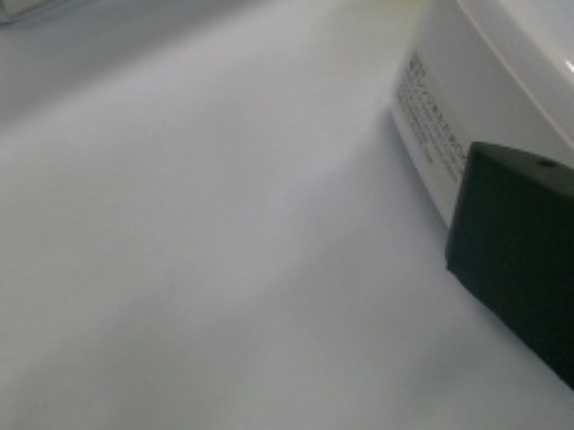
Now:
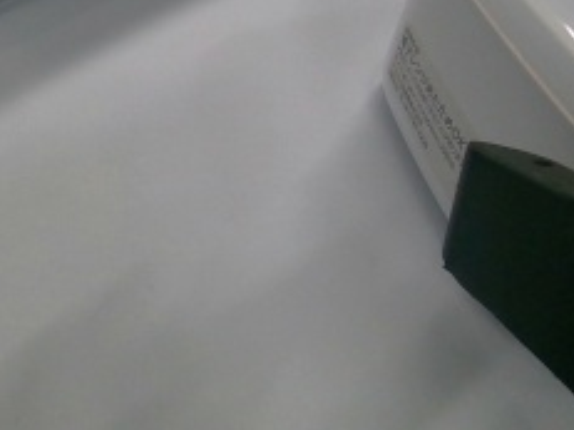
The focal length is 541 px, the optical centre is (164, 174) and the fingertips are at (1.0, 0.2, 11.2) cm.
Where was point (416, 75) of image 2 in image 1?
[422, 97]
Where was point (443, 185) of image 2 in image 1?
[445, 198]
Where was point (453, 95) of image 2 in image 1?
[456, 115]
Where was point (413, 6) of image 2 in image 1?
[421, 33]
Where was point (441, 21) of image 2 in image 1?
[446, 46]
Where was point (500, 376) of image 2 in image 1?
[493, 375]
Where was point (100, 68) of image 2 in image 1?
[123, 83]
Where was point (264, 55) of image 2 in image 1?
[277, 77]
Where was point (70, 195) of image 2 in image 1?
[86, 203]
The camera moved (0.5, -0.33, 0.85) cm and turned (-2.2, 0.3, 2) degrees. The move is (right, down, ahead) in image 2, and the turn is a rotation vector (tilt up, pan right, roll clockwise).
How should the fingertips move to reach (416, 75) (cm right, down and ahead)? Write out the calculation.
Same point in image 1: (422, 97)
Lens distortion: small
Without the rotation = (422, 97) rotated by (2.2, -0.3, -2) degrees = (417, 67)
Parallax in y = 67 − 75 = -8 px, too small to triangulate
Depth by eye ≈ 13.5 cm
Right of the camera = (x − centre x) × depth ÷ focal length = (416 − 164) × 13.5 ÷ 541 = 6.3 cm
Down from the camera = (y − centre y) × depth ÷ focal length = (75 − 174) × 13.5 ÷ 541 = -2.5 cm
From the fingertips = (right, down, depth) − fingertips = (6.3, -2.5, 13.5) − (1.0, 0.2, 11.2) = (5.3, -2.7, 2.3) cm
If I closed now, would that point be between the fingertips? no
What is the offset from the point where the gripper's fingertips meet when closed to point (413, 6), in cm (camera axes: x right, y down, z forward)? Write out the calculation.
Same point in image 1: (421, 33)
Lens distortion: small
Without the rotation = (421, 33) rotated by (2.2, -0.3, -2) degrees = (415, 2)
Parallax in y = 2 − 6 = -4 px, too small to triangulate
Depth by eye ≈ 13.1 cm
Right of the camera = (x − centre x) × depth ÷ focal length = (413 − 164) × 13.1 ÷ 541 = 6.0 cm
Down from the camera = (y − centre y) × depth ÷ focal length = (6 − 174) × 13.1 ÷ 541 = -4.1 cm
From the fingertips = (right, down, depth) − fingertips = (6.0, -4.1, 13.1) − (1.0, 0.2, 11.2) = (5.0, -4.3, 1.9) cm
If I closed now, would that point be between the fingertips? no
